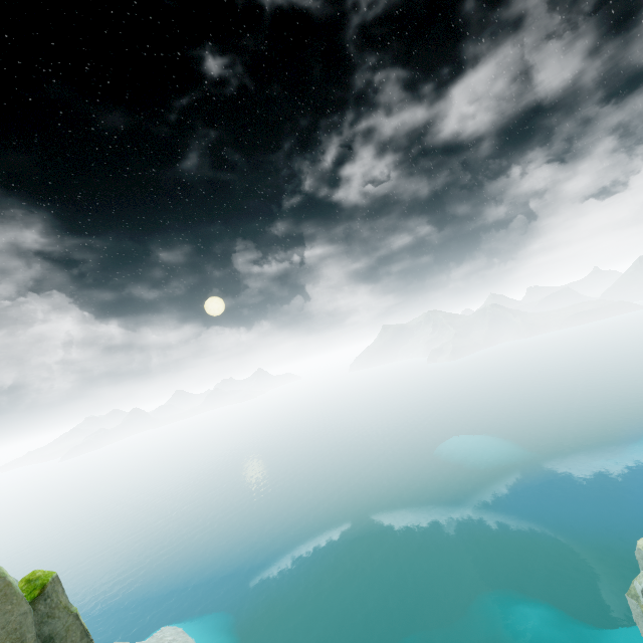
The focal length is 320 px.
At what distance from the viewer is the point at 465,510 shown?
74000 millimetres

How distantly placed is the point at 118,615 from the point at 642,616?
9569 cm

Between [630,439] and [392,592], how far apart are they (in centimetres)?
6601

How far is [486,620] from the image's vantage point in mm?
41156

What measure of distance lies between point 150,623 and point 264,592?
26.2 meters

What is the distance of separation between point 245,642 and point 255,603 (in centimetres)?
1143

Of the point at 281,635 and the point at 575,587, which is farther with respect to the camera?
the point at 281,635

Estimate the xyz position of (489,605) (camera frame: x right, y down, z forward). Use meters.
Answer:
(22.44, 37.85, 42.88)

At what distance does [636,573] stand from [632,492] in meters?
21.1

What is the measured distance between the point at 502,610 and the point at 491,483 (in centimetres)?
3999

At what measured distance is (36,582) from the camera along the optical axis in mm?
9961

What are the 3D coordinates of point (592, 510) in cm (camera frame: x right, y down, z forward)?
(4998, 3496, 5934)

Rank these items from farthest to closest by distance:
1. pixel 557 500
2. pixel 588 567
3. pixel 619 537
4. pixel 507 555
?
pixel 557 500
pixel 507 555
pixel 619 537
pixel 588 567

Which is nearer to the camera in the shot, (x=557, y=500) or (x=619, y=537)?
(x=619, y=537)

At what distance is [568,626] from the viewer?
36.9 meters

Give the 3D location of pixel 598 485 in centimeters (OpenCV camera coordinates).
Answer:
(5564, 3302, 6462)

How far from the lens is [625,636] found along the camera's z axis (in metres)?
32.8

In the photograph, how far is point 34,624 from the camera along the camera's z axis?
915cm

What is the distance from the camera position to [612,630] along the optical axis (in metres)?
34.2

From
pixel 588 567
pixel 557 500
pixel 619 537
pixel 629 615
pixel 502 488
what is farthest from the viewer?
pixel 502 488

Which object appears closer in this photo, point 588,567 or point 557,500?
point 588,567

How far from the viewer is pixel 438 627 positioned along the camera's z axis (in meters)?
42.5

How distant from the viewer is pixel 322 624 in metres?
57.2
